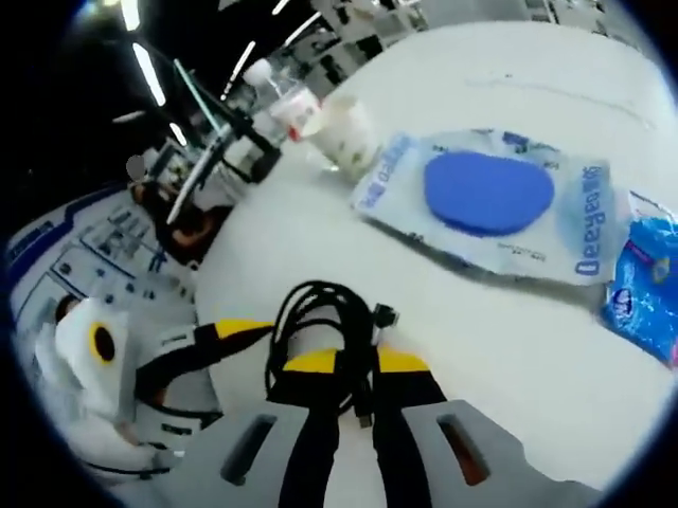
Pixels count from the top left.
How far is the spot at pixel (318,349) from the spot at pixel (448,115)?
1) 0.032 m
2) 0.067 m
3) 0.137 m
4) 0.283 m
4) 0.283 m

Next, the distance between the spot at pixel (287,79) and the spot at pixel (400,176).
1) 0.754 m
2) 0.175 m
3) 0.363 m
2) 0.175 m

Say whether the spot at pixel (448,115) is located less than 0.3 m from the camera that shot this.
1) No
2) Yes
2) Yes

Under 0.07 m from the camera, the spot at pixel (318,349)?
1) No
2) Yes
1) No

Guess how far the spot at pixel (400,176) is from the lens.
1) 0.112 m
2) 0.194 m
2) 0.194 m

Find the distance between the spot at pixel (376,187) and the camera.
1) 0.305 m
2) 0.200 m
2) 0.200 m

